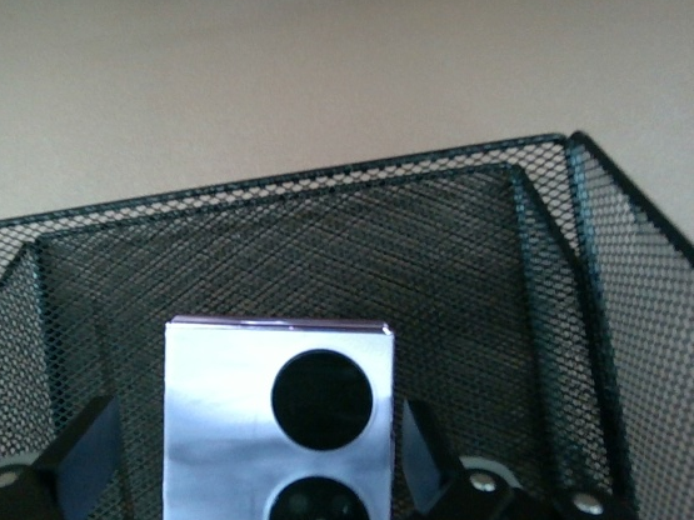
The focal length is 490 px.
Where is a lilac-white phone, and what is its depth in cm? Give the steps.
Pixel: (275, 435)
Opposite edges: (164, 425), (393, 425)
Apparent size = 393 - 164 = 229 px
Physical size ~ 7.1 cm
Distance from the camera = focal length * physical size / apparent size = 490 * 7.1 / 229 = 15.2 cm
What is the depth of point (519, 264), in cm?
22.9
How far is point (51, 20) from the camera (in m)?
0.257
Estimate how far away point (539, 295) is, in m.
0.223
